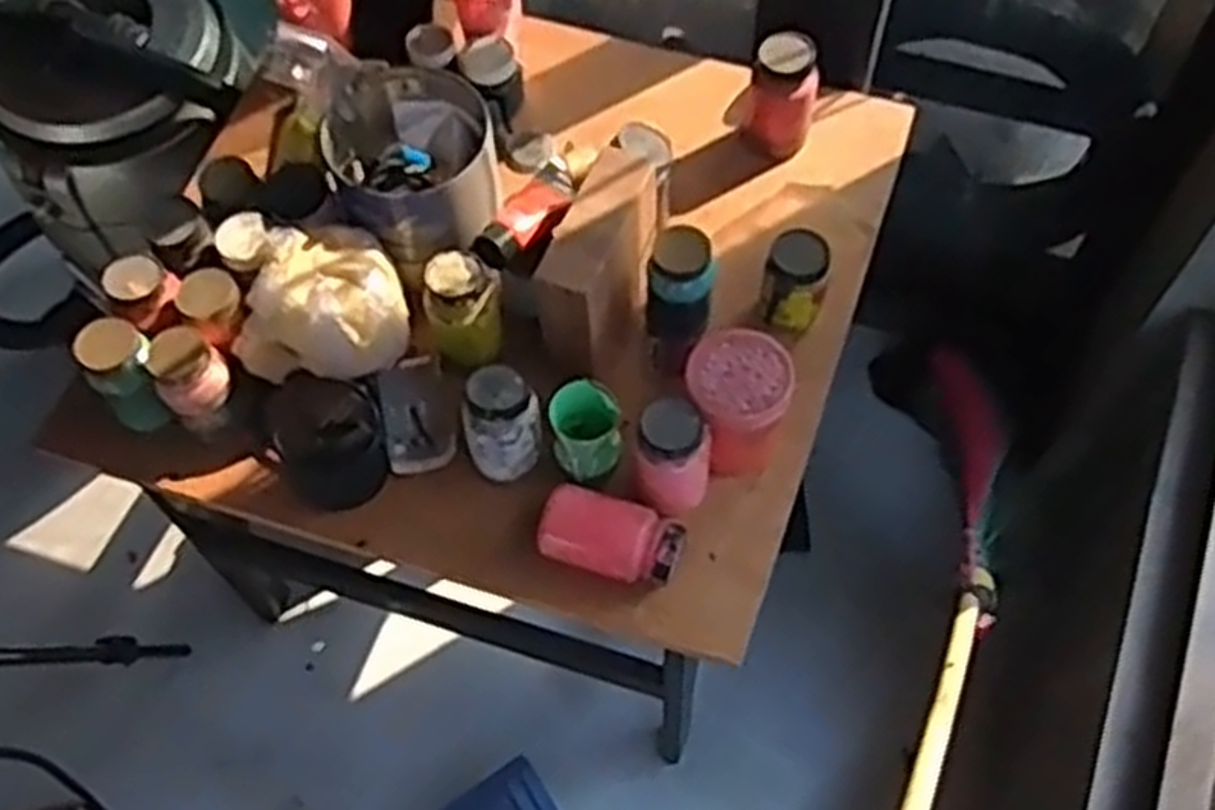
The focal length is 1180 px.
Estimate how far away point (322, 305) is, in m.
1.017
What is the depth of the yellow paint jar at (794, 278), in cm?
109.4
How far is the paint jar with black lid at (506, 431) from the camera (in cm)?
103.1
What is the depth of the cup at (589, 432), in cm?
103.5
